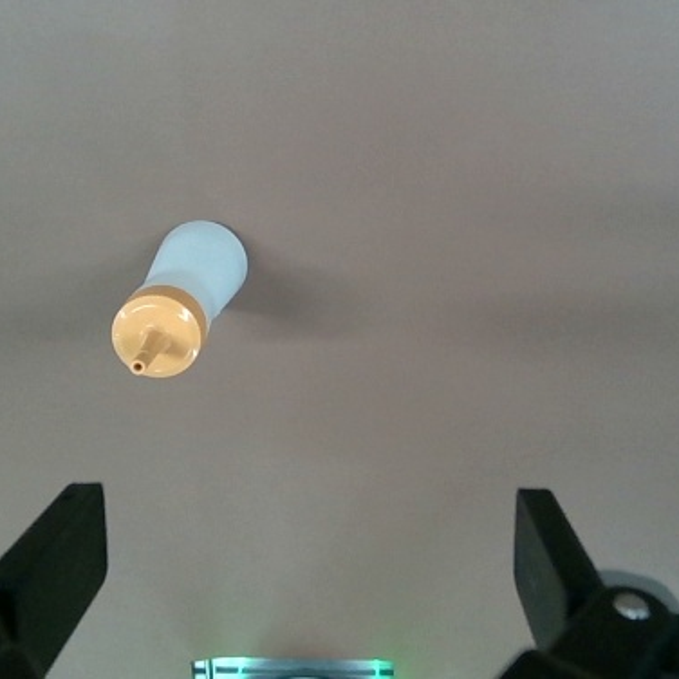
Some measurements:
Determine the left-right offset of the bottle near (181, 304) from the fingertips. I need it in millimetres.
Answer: Left: 93 mm.
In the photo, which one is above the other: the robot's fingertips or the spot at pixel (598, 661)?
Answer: The robot's fingertips.
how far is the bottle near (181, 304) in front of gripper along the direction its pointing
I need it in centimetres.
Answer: About 24.9 cm.
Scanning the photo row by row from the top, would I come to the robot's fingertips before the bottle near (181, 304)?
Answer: No.
